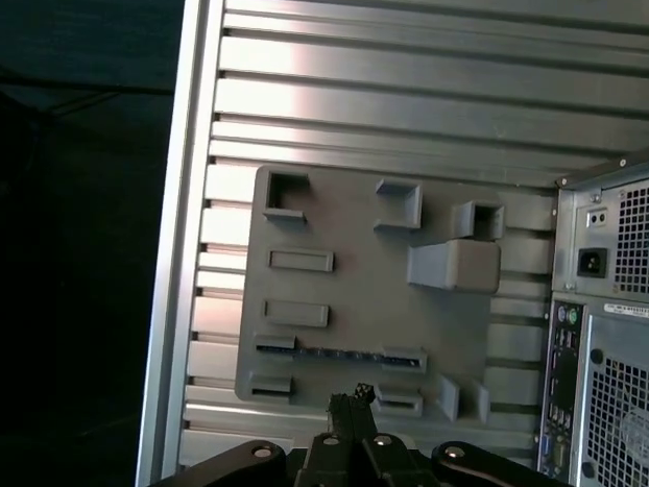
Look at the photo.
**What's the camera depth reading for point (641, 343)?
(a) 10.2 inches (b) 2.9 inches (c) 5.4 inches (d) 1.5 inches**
a

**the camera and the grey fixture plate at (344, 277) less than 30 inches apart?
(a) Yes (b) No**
a

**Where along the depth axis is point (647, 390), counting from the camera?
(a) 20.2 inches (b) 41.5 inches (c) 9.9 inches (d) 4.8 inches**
c

